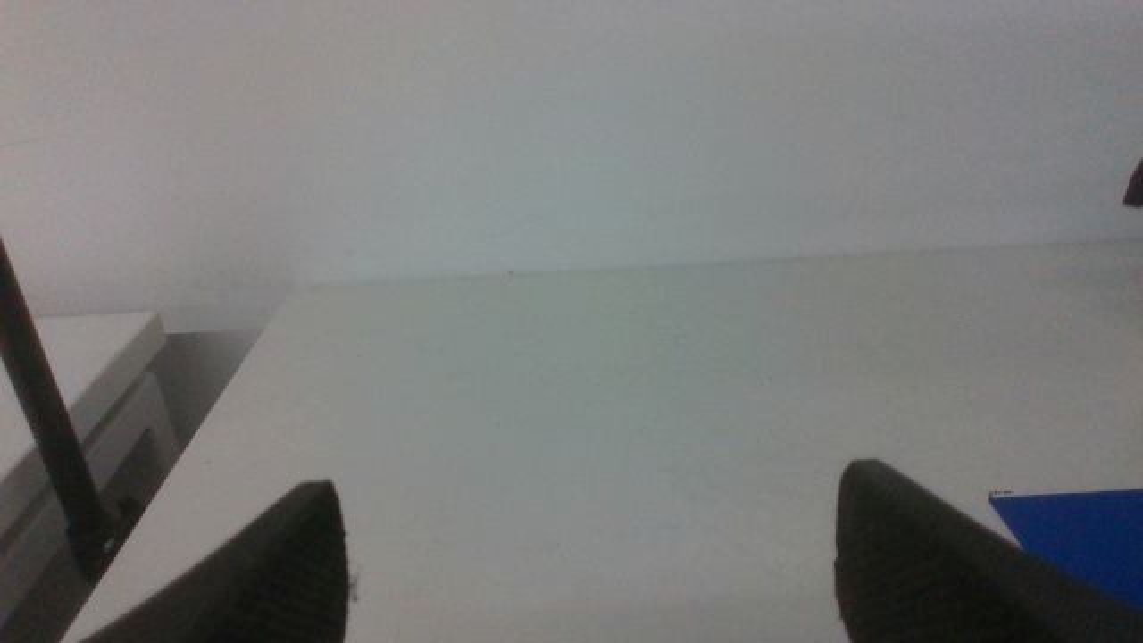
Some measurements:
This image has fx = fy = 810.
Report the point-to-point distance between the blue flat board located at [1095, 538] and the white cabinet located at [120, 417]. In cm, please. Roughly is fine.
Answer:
57
